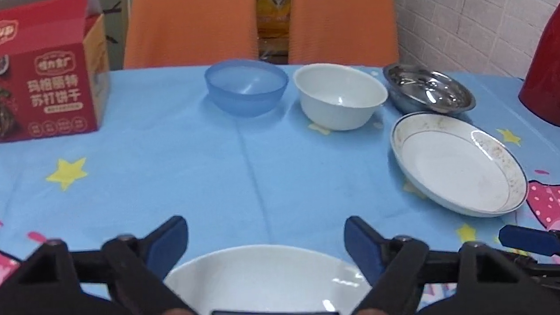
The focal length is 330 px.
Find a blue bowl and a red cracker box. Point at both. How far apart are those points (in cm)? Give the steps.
Blue bowl: at (252, 98), depth: about 35.0 cm
Red cracker box: at (23, 72), depth: about 26.3 cm
Difference in the image plane: about 24.0 cm
Depth difference = 35.0 - 26.3 = 8.7 cm
Straight-line distance = sqrt(difference in the image plane^2 + depth difference^2) = sqrt(24.0^2 + 8.7^2) = 25.5 cm
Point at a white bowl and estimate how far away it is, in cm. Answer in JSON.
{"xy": [345, 90], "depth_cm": 42.7}
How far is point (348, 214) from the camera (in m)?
0.28
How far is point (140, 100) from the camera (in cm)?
39.5
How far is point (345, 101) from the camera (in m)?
0.43
